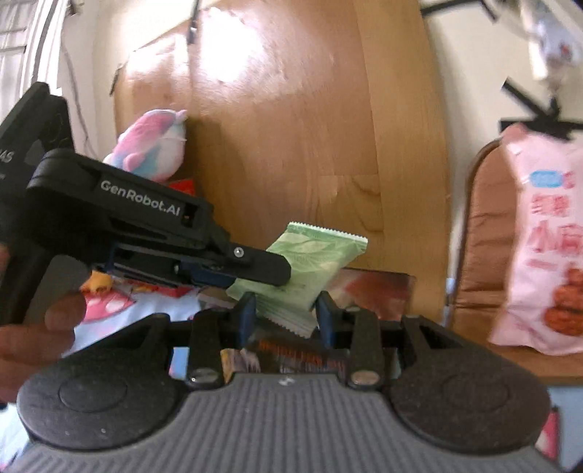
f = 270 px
**camera to the spot at (x=153, y=149) longer than camera to the spot at (x=484, y=237)? Reply YES or NO.**
YES.

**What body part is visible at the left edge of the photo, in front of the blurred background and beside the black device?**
Hand

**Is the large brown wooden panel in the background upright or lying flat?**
Upright

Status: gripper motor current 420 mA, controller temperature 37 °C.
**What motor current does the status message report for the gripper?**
420 mA

**From the camera, how far is pixel (x=446, y=281)?**
32.2 cm.

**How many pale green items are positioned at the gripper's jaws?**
One

